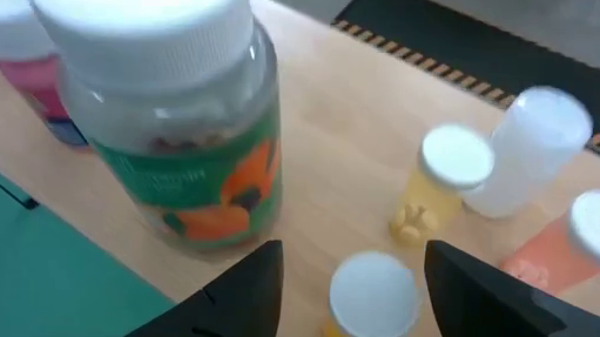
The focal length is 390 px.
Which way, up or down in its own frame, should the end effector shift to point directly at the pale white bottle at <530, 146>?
Shift up.
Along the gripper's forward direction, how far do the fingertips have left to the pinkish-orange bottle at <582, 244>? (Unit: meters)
0.019 meters forward.
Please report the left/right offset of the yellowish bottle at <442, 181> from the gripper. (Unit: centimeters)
Maybe 3.0 centimeters to the right.
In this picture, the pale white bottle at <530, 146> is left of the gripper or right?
right
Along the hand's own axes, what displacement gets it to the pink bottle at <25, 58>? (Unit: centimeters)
It's 12.8 centimeters to the left, 5.5 centimeters up and 6.0 centimeters forward.
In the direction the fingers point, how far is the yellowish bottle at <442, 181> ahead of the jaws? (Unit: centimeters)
3.4 centimeters ahead.
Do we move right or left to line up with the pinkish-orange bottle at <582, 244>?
Right, as far as I can tell.
